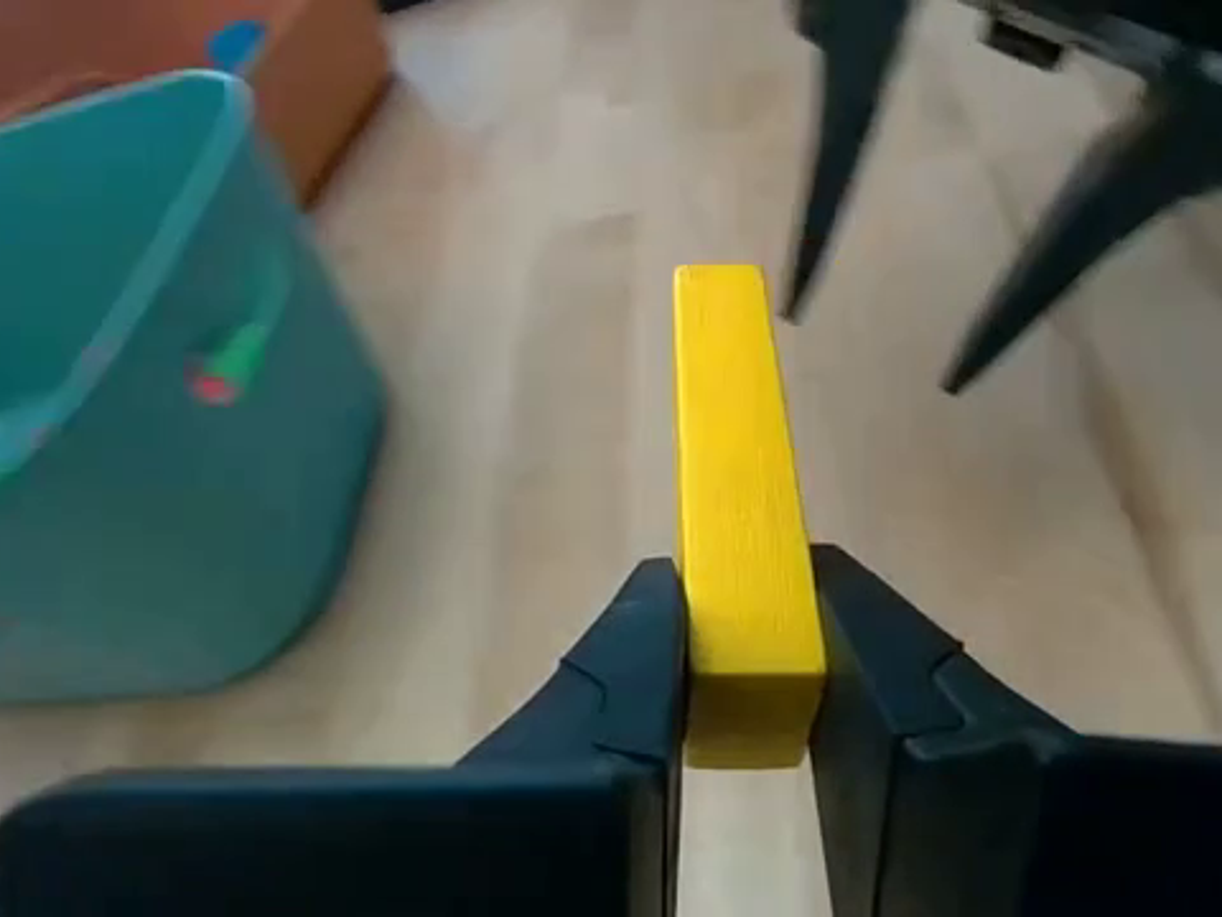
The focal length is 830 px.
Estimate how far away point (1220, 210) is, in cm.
26.8
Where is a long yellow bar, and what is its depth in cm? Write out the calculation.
Position in the image: (742, 531)
Edges: (678, 519), (800, 513)
Apparent size = sqrt((800 - 678)^2 + (519 - 513)^2) = 122 px
Real size: about 1.5 cm
Distance = focal length * real size / apparent size = 830 * 1.5 / 122 = 10.2 cm
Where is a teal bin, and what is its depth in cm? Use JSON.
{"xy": [103, 396], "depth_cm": 18.7}
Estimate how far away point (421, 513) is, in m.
0.292
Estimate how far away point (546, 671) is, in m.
0.240
